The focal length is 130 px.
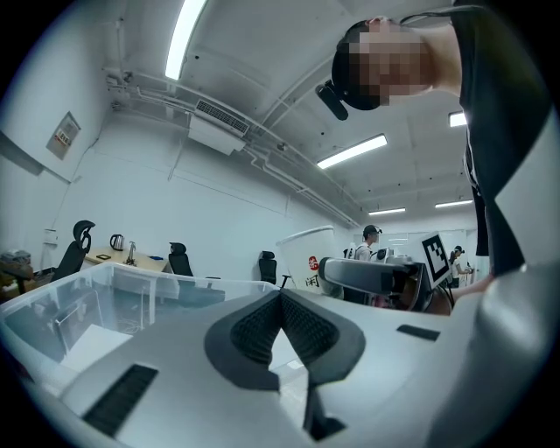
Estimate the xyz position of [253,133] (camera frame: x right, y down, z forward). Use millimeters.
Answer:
(-528, -1748, 2207)

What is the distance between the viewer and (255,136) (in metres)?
2.278

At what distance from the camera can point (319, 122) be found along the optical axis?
6.999 feet

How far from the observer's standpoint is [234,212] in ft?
8.473

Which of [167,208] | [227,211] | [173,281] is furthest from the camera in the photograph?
[227,211]

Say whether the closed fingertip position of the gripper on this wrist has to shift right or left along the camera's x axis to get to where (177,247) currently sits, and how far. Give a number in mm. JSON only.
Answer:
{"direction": "left", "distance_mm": 1402}

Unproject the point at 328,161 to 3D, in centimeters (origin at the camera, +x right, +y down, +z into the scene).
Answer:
(83.5, -111.2, 211.7)

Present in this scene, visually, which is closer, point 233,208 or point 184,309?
point 184,309

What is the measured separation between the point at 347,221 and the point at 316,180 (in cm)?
245.2

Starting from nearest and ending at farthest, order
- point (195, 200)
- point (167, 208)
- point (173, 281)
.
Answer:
1. point (173, 281)
2. point (167, 208)
3. point (195, 200)

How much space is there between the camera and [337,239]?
4930 mm

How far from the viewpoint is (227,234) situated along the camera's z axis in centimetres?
245.6

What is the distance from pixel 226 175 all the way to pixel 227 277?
6.739ft

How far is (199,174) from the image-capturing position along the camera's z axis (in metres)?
2.171

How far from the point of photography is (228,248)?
8.004ft

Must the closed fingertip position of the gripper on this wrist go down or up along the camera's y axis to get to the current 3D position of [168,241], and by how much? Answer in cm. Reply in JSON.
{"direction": "down", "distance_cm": 23.1}

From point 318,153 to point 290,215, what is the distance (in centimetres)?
175.4

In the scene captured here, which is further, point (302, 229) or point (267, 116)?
point (302, 229)

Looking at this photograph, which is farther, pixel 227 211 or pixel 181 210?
pixel 227 211

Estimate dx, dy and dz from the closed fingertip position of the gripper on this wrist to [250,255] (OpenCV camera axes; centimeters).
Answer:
(-64.6, 59.0, 259.9)

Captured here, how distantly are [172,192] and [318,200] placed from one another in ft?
11.432

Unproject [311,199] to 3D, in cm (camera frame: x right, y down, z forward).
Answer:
(87.4, -72.4, 363.4)

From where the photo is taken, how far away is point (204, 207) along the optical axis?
2217 mm

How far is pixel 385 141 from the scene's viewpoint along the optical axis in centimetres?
139.4

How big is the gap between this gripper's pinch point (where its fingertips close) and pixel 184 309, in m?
0.536

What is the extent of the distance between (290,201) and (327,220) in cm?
182.1

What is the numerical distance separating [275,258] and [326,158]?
7.761ft
